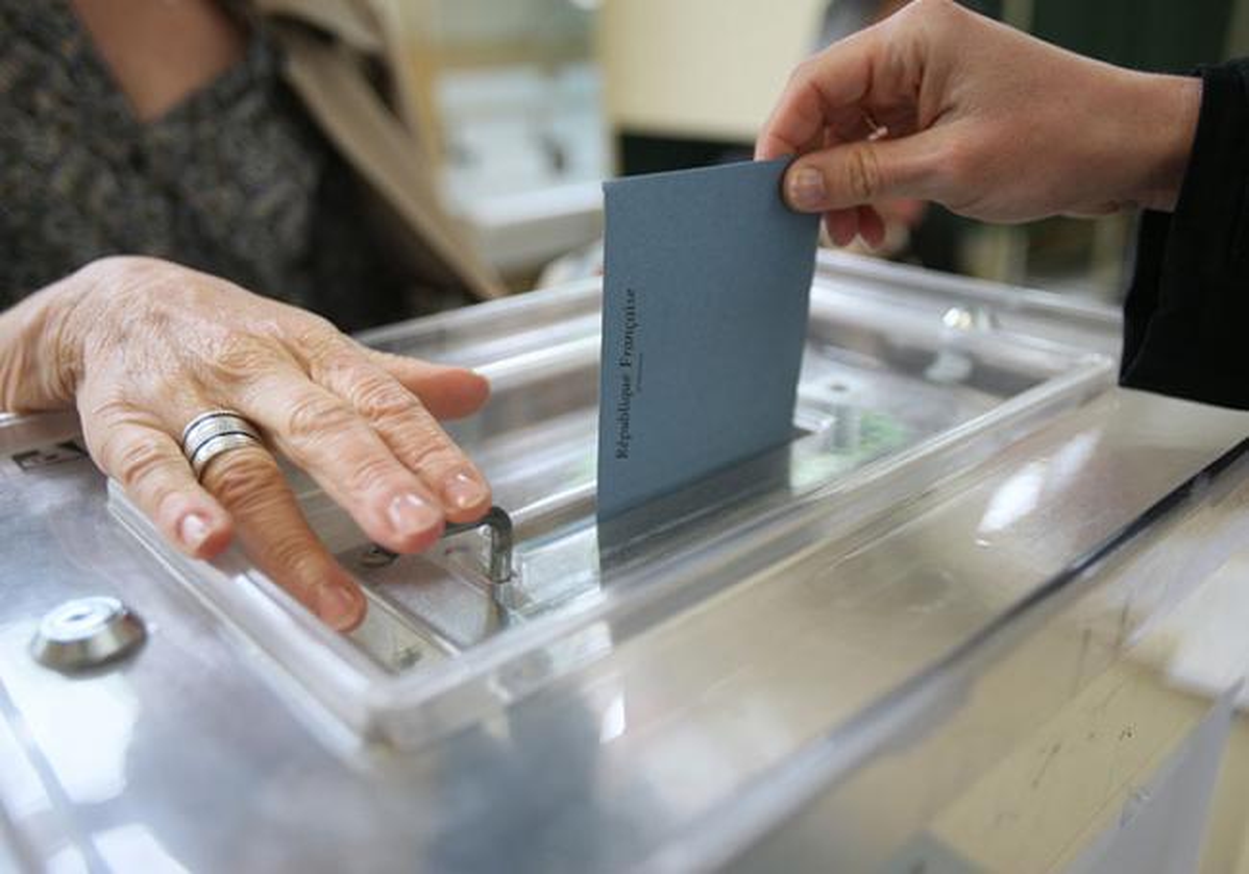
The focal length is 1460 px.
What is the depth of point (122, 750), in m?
0.356
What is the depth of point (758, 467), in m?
0.504
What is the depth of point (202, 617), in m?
0.397
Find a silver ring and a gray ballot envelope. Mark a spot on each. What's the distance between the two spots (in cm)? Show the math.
Silver ring: pixel (216, 437), depth: about 44.6 cm
Gray ballot envelope: pixel (698, 325), depth: about 46.6 cm
Gap across the image: about 15.3 cm
Depth gap = 46.6 - 44.6 = 2.0 cm
Straight-line distance = sqrt(gap across the image^2 + depth gap^2) = sqrt(15.3^2 + 2.0^2) = 15.4 cm
